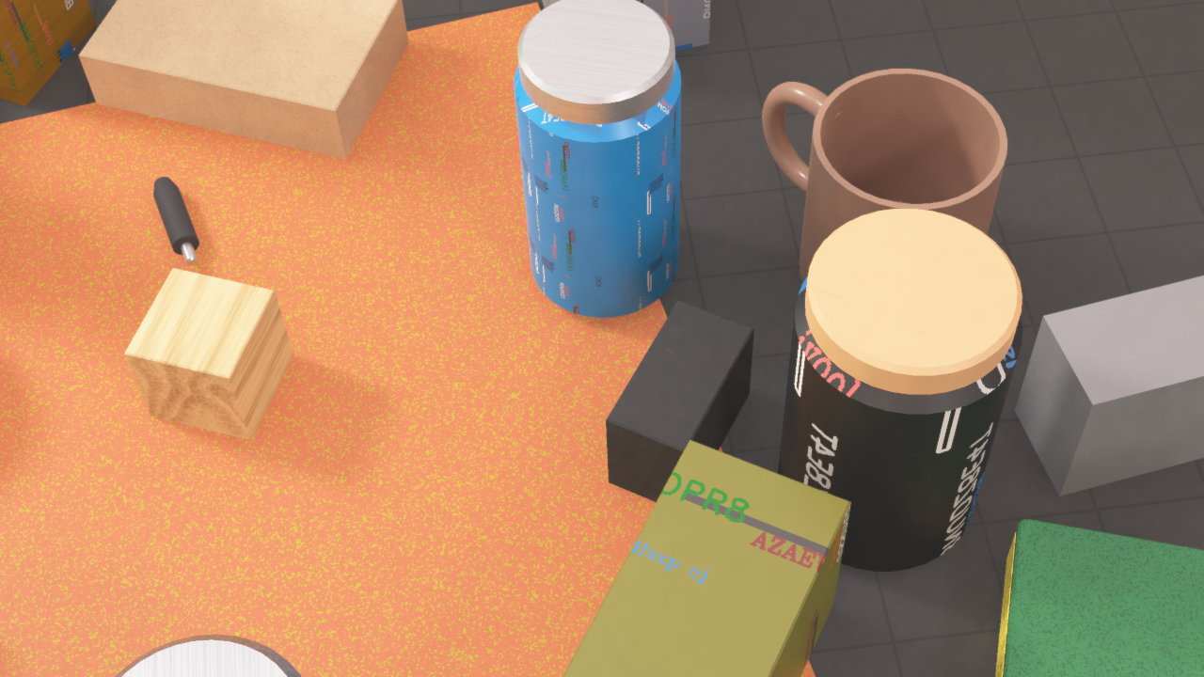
**Question:** Width of the cube near (211, 353) please. In mm, please. Digits only.
**Answer:** 65

**Question:** How much length does the box near (678, 398) have (mm)? Digits only.
**Answer:** 79

**Question:** Which is more close to camera, the box near (678, 398) or the plug?
**Answer:** box

